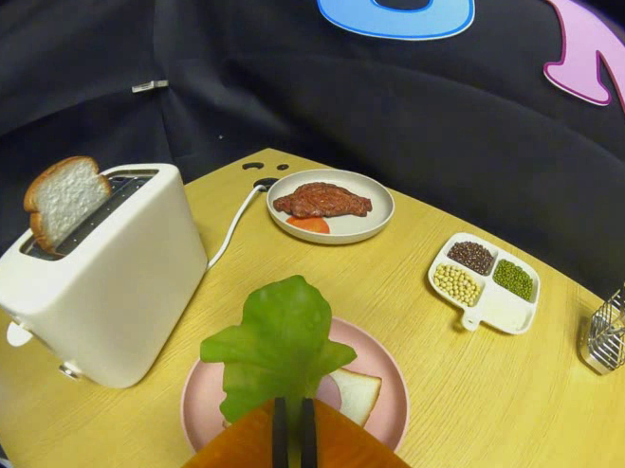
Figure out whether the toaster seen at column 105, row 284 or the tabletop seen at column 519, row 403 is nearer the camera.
That's the toaster.
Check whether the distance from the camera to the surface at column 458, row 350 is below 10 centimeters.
No.
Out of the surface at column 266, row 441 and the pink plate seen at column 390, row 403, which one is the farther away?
Probably the pink plate seen at column 390, row 403.
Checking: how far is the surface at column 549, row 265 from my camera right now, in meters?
It's about 0.43 meters away.
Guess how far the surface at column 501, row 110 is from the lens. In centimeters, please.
Maybe 37 centimeters.
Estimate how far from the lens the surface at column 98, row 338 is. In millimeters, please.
Approximately 184 millimeters.
